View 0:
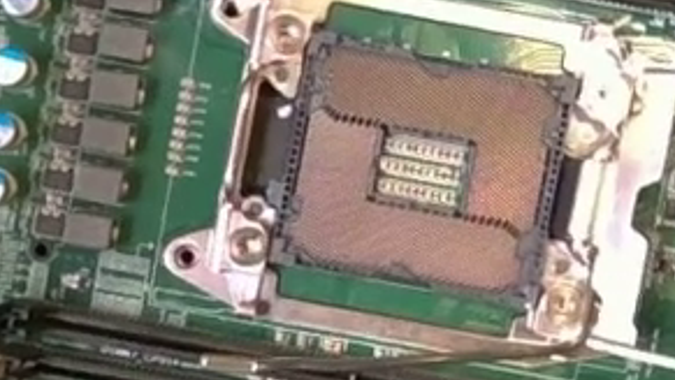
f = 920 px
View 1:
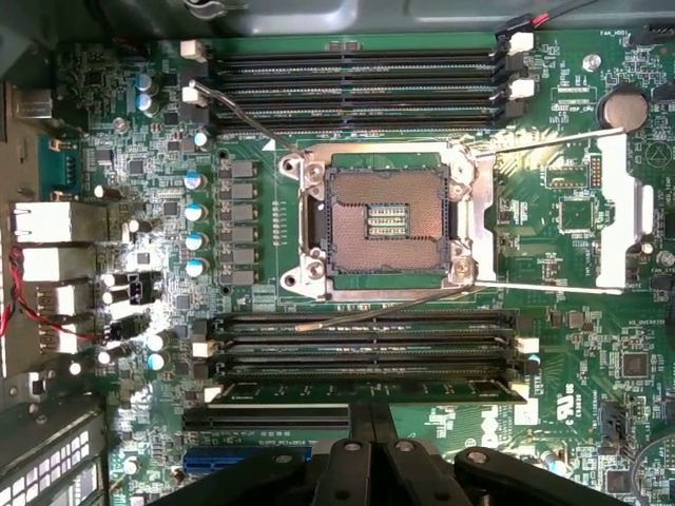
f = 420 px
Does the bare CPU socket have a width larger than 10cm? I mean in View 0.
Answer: no
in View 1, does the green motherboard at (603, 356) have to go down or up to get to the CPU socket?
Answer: up
